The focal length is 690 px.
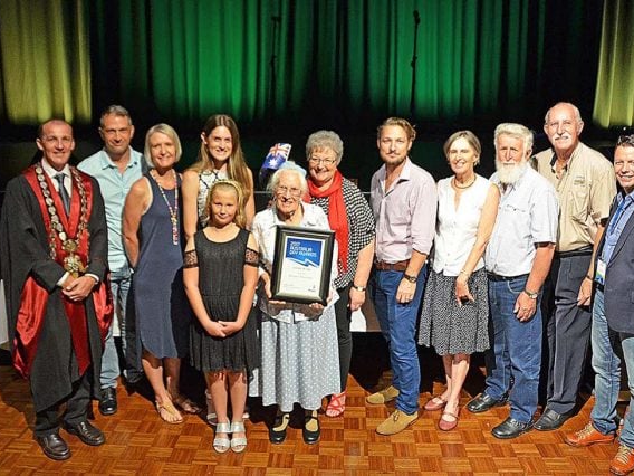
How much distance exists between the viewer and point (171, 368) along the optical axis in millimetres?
3477

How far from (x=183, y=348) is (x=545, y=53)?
24.0ft

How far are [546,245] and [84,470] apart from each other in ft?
7.47

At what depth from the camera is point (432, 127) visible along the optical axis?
30.3 feet

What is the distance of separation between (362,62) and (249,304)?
672 centimetres

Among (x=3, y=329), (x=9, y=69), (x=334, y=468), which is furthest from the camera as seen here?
(x=9, y=69)

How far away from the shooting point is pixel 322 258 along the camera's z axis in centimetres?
297

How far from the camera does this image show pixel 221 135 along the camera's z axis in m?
3.14

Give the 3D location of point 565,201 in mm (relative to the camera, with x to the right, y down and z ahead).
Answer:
(1168, -171, 3235)

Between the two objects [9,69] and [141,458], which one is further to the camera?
[9,69]

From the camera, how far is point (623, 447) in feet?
9.98

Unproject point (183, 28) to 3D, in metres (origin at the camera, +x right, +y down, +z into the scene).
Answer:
(-1.74, -2.73, 9.01)

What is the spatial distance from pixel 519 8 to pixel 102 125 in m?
7.04

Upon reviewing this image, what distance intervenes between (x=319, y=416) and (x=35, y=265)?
1.57 metres

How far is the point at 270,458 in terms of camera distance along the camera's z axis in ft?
10.3

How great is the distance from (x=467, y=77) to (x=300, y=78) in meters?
2.27

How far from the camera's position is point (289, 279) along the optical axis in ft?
9.79

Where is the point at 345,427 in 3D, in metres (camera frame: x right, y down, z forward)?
(0.14, 0.94, 3.43)

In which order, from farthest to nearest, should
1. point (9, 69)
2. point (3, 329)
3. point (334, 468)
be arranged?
point (9, 69)
point (3, 329)
point (334, 468)

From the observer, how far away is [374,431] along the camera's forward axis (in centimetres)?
339

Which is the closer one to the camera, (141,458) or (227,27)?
(141,458)

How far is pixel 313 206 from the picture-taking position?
3067 mm

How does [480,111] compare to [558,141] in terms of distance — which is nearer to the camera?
[558,141]
